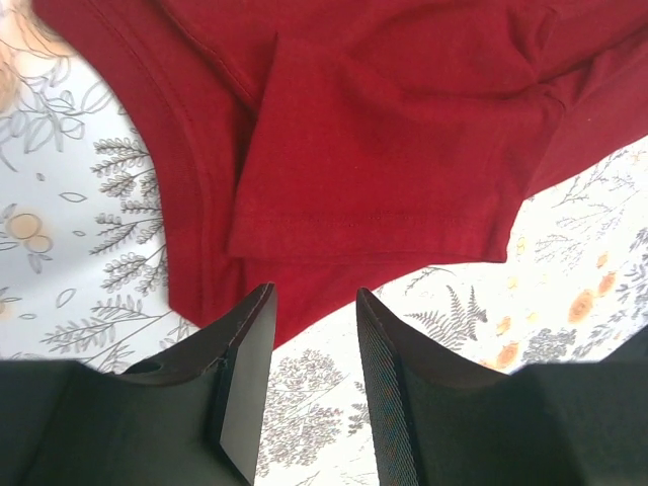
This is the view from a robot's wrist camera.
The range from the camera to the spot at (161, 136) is 7.2 in.
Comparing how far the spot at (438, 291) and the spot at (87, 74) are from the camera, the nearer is the spot at (87, 74).
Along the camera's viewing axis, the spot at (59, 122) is 6.7 in out.
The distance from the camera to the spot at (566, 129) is 11.1 in.
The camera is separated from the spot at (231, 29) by 7.0 in.
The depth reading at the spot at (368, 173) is 9.1 in.
